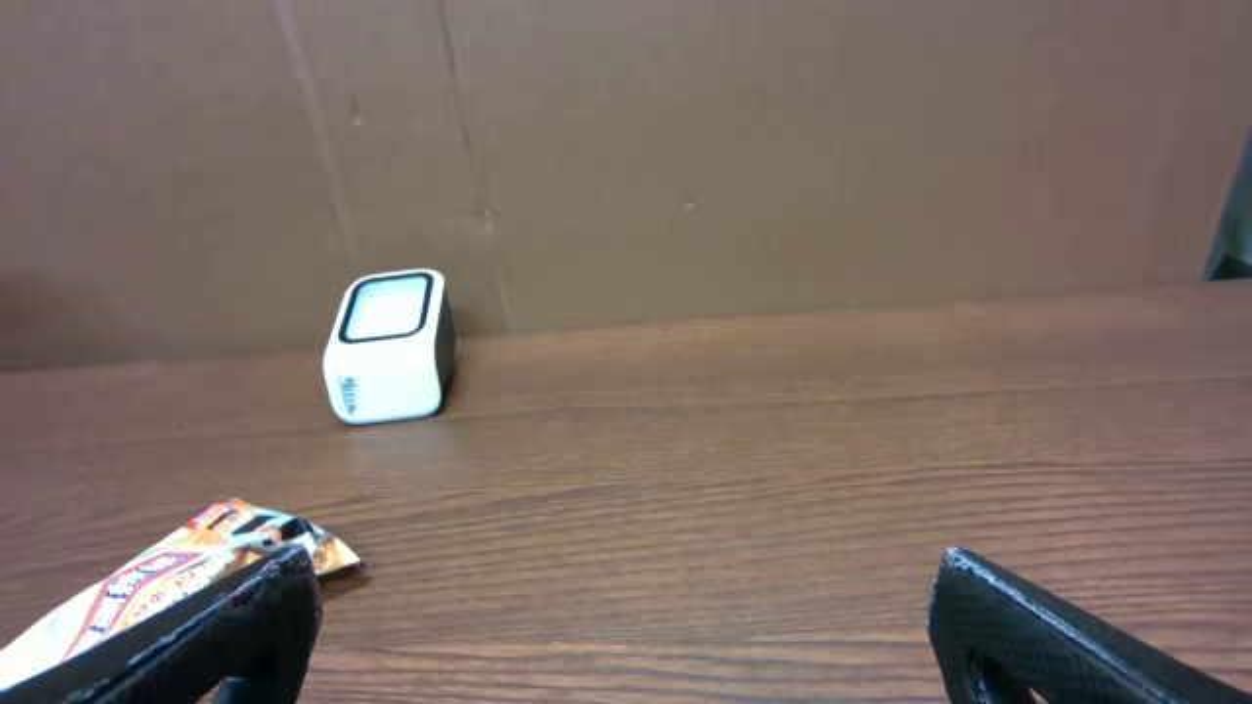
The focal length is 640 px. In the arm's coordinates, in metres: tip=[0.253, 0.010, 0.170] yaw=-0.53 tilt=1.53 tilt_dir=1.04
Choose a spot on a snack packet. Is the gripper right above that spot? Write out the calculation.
Snack packet: pixel (237, 528)
Going straight down, the gripper lands: below the image
Offset right in the image ≈ -0.230 m
Offset up in the image ≈ 0.199 m
Image right, in the arm's axes = (cos(yaw), sin(yaw)) = (cos(-0.53), sin(-0.53)) = (0.863, -0.506)
Image up, in the arm's axes = (-sin(yaw), cos(yaw)) = (0.506, 0.863)
Move = offset right · image right + offset up · image up = -0.230 · (0.863, -0.506) + 0.199 · (0.506, 0.863) = (-0.098, 0.288) m
New position = tip + move = (0.253, 0.010) + (-0.098, 0.288) = (0.155, 0.298) m
Length of the move = √((-0.098)² + 0.288²) = 0.304 m
Lined up (within 0.02 m)? 0.304 ≥ 0.02, so no
